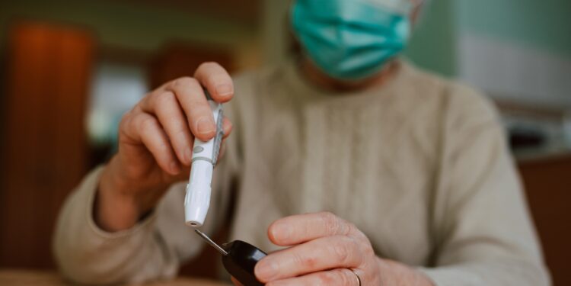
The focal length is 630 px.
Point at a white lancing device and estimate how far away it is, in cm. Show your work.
Pixel: (202, 171)
Opposite edges: (192, 225), (218, 103)
Span in pixels = √((218 − 192)² + (225 − 103)²) = 125 px
True span ≈ 8.5 cm
Distance from the camera = focal length × true span ÷ span in pixels = 630 × 8.5 ÷ 125 = 42.8 cm
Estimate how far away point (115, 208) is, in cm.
58.9
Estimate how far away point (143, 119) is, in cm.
52.0
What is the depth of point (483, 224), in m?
0.63
